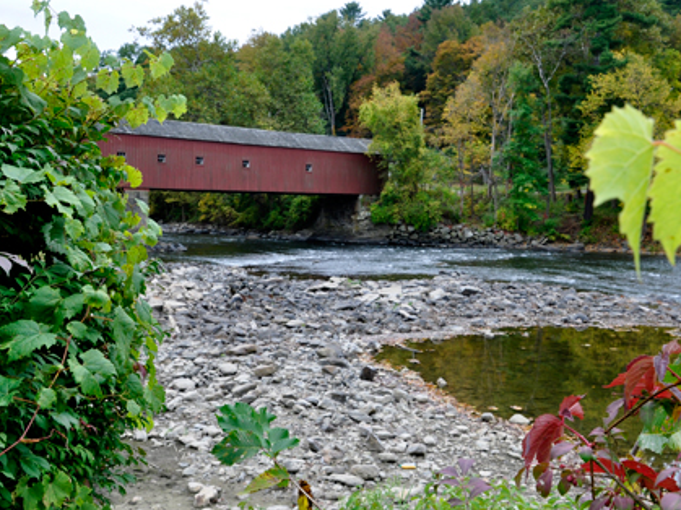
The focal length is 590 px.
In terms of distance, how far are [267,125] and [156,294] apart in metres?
27.5

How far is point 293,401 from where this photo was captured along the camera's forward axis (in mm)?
5176

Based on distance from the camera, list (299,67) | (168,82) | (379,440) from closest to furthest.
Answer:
(379,440)
(168,82)
(299,67)

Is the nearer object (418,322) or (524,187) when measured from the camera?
(418,322)

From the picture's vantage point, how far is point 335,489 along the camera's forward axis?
3.59 m

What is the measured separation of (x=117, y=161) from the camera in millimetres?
2198

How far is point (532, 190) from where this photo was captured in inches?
1006

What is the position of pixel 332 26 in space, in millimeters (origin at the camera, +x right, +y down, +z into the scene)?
(-636, -19290, 49891)

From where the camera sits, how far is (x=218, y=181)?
23.7m

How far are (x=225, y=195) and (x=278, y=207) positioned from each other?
5220 millimetres

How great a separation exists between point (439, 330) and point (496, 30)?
32.4 metres

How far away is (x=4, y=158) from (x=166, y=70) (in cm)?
62

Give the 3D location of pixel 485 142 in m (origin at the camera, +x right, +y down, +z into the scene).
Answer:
(7.58, -5.91, 30.43)

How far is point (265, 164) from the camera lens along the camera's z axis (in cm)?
2452

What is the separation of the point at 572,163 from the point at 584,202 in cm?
239

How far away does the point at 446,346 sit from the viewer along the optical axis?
27.1 ft

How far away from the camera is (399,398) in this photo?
18.9 feet

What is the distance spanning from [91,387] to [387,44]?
5324 cm

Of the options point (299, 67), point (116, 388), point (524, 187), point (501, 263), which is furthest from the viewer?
point (299, 67)

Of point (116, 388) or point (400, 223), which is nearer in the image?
point (116, 388)

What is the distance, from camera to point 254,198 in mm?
36397

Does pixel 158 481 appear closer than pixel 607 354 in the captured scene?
Yes

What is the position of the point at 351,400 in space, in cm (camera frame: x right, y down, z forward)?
(11, 135, 547)
